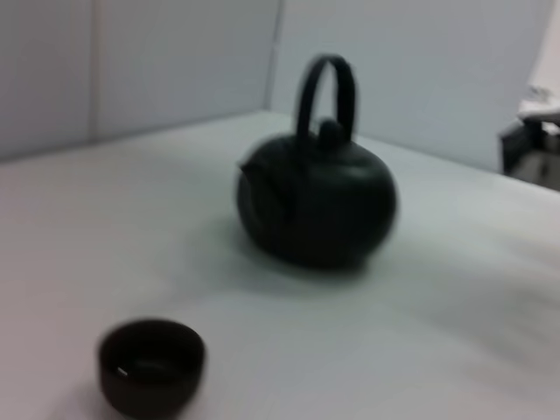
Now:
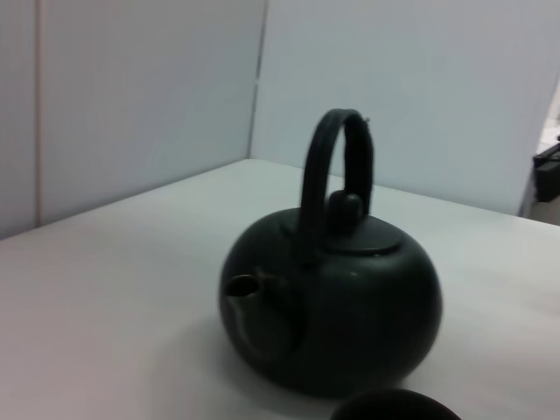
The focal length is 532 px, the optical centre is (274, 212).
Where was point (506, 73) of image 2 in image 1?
[497, 47]
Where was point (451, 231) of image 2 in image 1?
[433, 180]
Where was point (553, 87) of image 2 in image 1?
[536, 63]
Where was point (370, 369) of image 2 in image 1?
[337, 242]
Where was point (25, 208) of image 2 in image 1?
[85, 127]
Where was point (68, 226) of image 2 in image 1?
[116, 146]
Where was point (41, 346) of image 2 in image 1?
[105, 218]
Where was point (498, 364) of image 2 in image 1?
[440, 264]
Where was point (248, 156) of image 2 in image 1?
[266, 107]
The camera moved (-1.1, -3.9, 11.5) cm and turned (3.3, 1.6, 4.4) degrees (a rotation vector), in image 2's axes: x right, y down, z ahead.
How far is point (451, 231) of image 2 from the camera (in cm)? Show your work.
Same point in image 1: (433, 180)
Lens distortion: small
With the camera's turn undone = (433, 180) rotated by (-3.3, -1.6, -4.4) degrees = (415, 199)
Parallax in x = 415 − 451 = -36 px
Pixels from centre = 415 − 274 = 141 px
Depth = (focal length × move right − pixels from centre × move ahead) ÷ parallax = (532 × (-1.1) − 141 × 11.5) ÷ (-36) = (-585.2 − 1621.5) ÷ (-36) = -2206.7 ÷ (-36) = 61.3 cm
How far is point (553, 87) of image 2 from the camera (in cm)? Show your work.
Same point in image 1: (536, 63)
Lens distortion: small
With the camera's turn undone = (536, 63) rotated by (-3.3, -1.6, -4.4) degrees = (503, 79)
Parallax in x = 503 − 553 = -50 px
Pixels from centre = 503 − 274 = 229 px
Depth = (focal length × move right − pixels from centre × move ahead) ÷ parallax = (532 × (-1.1) − 229 × 11.5) ÷ (-50) = (-585.2 − 2633.5) ÷ (-50) = -3218.7 ÷ (-50) = 64.4 cm
